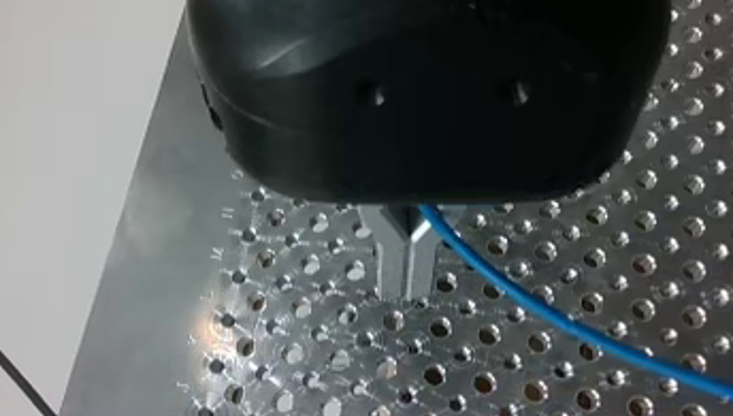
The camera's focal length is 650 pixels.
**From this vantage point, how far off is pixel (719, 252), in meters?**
about 0.277 m

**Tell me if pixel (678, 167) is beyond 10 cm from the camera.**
yes

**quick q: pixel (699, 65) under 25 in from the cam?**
yes

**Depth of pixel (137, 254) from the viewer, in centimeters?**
about 29.3 cm

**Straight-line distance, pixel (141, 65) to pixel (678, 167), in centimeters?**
about 26.2 cm

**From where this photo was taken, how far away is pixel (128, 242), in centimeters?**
about 29.6 cm

